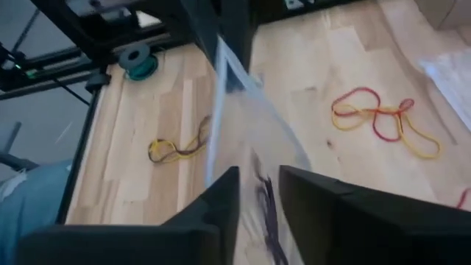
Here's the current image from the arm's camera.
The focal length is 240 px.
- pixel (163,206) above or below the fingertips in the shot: below
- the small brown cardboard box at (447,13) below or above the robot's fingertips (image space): above
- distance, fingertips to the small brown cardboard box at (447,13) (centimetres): 41.6
